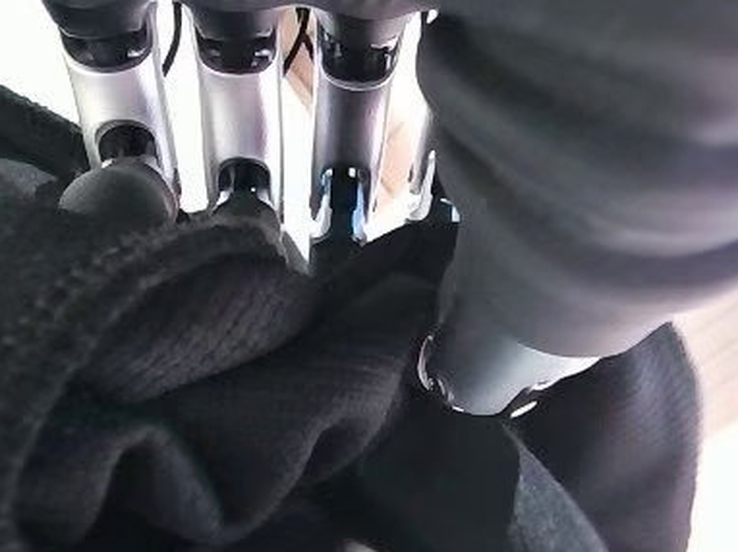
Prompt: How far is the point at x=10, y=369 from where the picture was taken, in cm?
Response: 6.1

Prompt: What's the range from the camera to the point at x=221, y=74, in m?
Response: 0.135

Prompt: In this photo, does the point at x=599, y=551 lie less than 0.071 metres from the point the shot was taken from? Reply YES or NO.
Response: NO

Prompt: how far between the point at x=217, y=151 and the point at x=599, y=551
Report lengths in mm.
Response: 115

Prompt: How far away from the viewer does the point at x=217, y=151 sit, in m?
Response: 0.147

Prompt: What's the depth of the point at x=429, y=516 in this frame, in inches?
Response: 3.6

